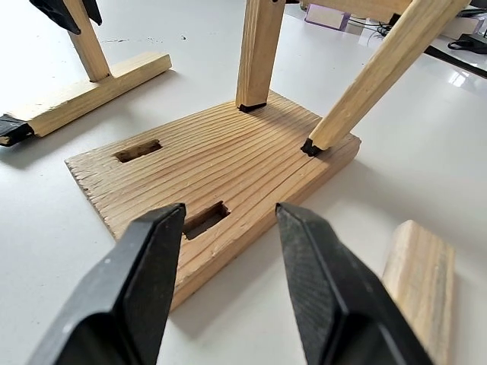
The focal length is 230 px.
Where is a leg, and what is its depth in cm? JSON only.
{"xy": [262, 13], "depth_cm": 19.2}
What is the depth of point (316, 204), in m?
0.203
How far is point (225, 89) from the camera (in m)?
0.316
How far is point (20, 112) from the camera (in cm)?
21.1
